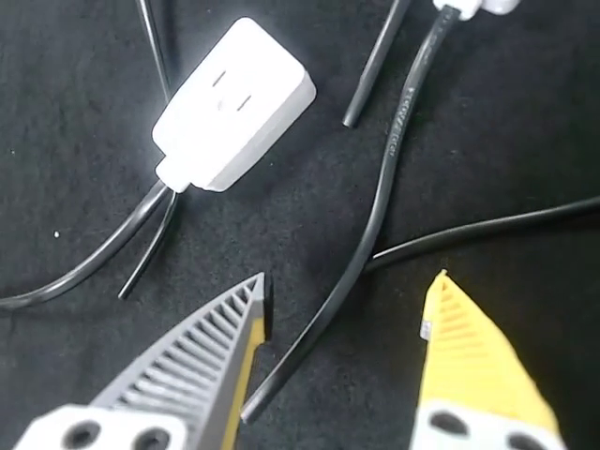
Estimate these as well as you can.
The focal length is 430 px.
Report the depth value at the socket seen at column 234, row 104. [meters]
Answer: 0.130 meters.
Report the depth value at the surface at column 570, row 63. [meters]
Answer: 0.120 meters.
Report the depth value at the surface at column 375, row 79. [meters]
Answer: 0.135 meters.
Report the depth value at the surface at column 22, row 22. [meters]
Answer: 0.188 meters.
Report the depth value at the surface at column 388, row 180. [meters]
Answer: 0.131 meters.
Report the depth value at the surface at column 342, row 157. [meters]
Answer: 0.138 meters.
